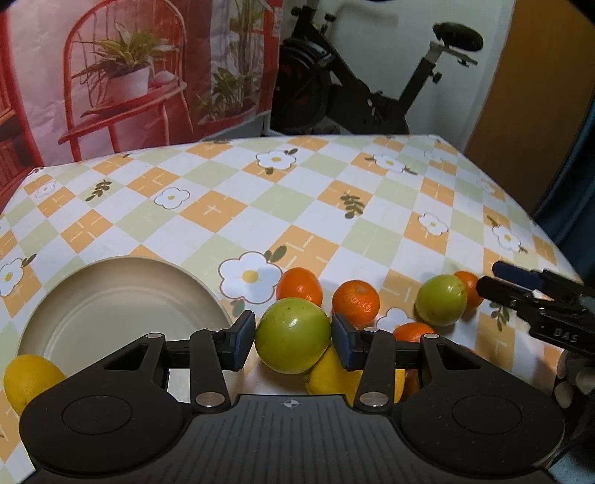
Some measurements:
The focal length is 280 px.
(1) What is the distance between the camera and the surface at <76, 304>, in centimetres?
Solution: 18.6
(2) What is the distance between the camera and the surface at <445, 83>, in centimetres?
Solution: 103.1
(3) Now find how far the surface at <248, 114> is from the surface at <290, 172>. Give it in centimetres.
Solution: 93.1
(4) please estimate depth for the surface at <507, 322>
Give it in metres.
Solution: 0.227
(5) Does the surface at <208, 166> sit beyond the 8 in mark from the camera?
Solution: yep
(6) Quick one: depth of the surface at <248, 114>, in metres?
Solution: 1.123
